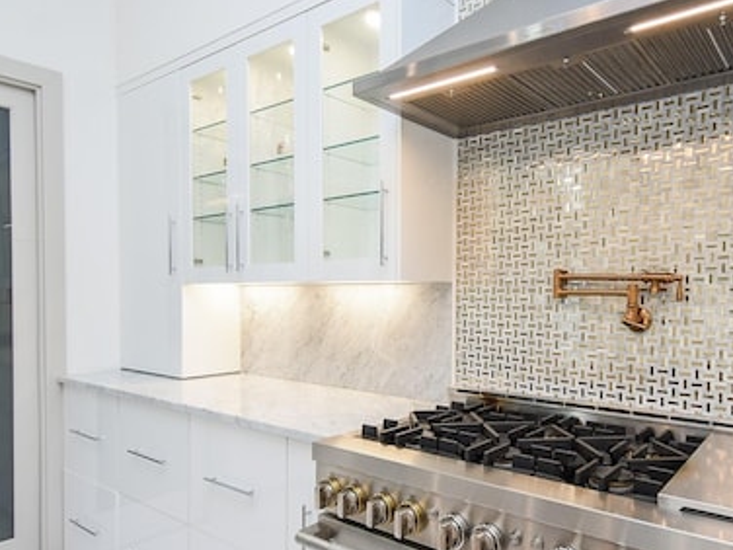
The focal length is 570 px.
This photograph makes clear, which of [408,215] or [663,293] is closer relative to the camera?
[663,293]

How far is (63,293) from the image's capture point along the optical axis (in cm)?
291

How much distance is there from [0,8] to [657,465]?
3.21m

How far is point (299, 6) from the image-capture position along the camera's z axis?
6.88ft

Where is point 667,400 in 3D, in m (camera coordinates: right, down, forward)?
(0.84, 0.35, 1.50)

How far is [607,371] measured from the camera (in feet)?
5.31

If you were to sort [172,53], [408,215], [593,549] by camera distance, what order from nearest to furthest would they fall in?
1. [593,549]
2. [408,215]
3. [172,53]

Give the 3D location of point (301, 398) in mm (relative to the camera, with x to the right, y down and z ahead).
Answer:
(-237, 470, 2155)

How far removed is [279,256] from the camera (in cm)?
217

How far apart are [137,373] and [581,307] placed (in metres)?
2.16

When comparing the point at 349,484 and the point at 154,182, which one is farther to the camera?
the point at 154,182

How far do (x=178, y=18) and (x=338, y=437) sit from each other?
207 centimetres

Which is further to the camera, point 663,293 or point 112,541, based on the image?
point 112,541

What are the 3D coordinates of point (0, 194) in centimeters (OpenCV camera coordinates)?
(-164, -35, 281)

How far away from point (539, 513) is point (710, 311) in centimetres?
80

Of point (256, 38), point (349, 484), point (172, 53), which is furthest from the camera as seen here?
point (172, 53)

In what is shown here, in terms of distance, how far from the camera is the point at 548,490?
108 cm

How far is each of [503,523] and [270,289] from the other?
6.07ft

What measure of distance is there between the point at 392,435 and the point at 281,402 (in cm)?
70

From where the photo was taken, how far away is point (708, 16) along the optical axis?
1.13 metres

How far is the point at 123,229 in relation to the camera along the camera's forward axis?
3.04m

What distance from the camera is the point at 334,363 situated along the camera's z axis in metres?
2.42

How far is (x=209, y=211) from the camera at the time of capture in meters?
2.54
